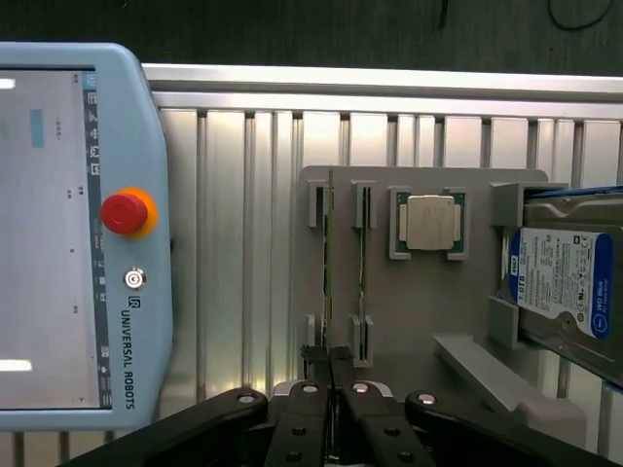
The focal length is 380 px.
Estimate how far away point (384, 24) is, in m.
1.160
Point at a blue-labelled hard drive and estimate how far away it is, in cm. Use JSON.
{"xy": [560, 282], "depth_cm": 24.2}
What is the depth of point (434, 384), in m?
0.325
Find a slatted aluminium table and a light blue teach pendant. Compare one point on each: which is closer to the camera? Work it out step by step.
Slatted aluminium table: at (243, 243), depth: about 32.6 cm
Light blue teach pendant: at (78, 233), depth: about 28.9 cm
Depths: 28.9 < 32.6
Closer to the camera: light blue teach pendant
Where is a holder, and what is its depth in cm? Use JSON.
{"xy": [409, 310], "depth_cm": 32.1}
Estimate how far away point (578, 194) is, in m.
0.233
